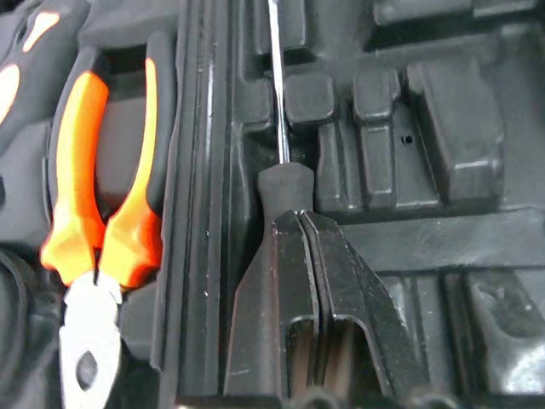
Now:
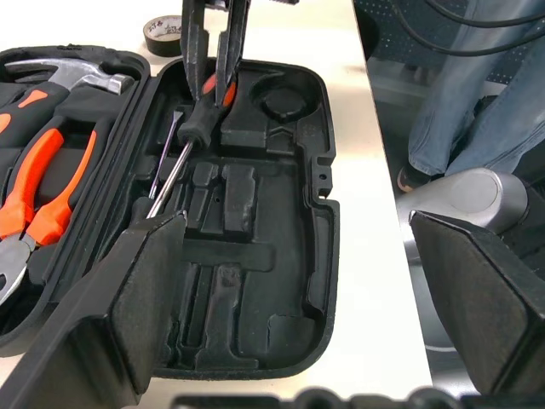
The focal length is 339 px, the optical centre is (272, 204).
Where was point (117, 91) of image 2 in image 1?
out of view
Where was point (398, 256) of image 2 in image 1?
out of view
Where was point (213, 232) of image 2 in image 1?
[418, 205]
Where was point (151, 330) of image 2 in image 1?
on the gripper
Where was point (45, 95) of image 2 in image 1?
[56, 18]
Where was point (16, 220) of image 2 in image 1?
[79, 250]
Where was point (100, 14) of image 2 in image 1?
out of view
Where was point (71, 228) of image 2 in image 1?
[170, 253]
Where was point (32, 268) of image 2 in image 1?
[130, 337]
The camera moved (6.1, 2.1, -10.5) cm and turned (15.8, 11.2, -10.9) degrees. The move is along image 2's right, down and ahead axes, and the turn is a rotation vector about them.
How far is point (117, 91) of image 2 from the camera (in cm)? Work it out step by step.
In image 1: out of view, so can't triangulate
Estimated depth ~ 26.7 cm
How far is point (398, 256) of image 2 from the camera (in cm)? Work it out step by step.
In image 1: out of view, so can't triangulate
Estimated depth ~ 22.7 cm
